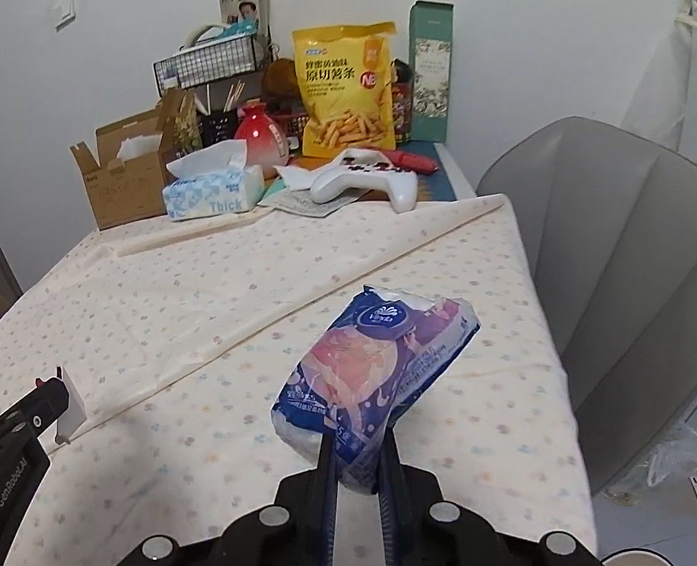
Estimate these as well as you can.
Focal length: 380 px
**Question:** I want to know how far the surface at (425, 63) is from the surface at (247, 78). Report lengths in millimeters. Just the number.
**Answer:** 399

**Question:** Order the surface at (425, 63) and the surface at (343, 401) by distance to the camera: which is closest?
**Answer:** surface at (343, 401)

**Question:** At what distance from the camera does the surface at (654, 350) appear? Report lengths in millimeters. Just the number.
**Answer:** 372

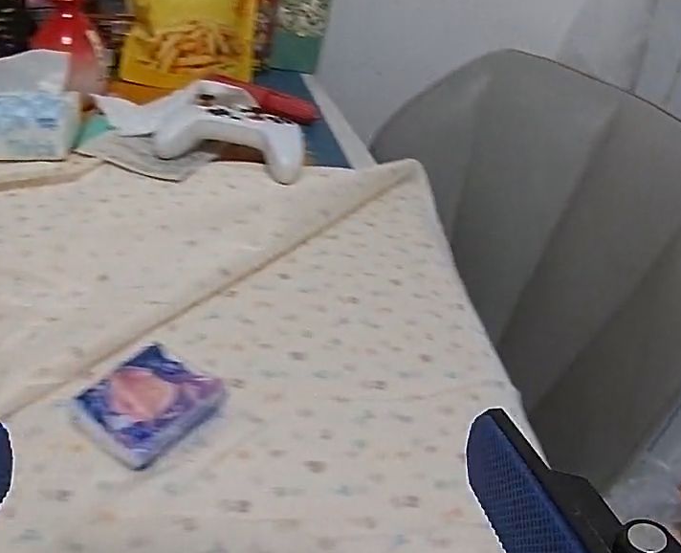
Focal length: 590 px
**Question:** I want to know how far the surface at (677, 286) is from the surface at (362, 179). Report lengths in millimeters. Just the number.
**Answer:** 332

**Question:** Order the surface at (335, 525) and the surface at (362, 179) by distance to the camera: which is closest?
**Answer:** surface at (335, 525)

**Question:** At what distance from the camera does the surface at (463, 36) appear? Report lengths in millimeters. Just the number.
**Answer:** 1049

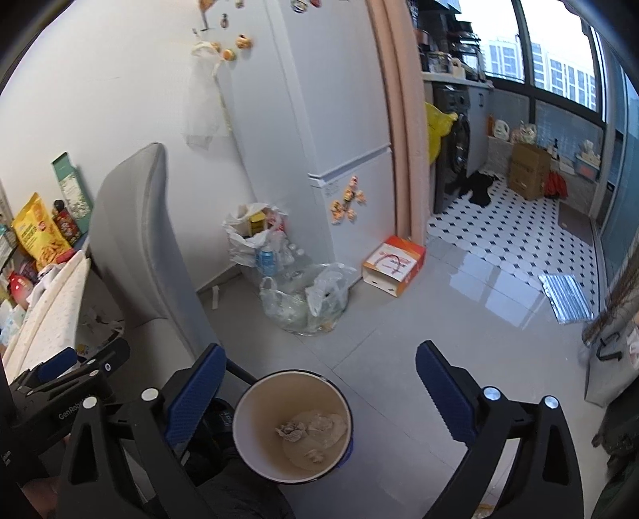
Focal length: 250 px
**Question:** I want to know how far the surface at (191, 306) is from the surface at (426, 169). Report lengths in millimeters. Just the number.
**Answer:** 1020

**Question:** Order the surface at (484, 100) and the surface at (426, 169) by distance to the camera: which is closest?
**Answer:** surface at (426, 169)

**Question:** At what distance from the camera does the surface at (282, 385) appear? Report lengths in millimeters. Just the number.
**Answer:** 501

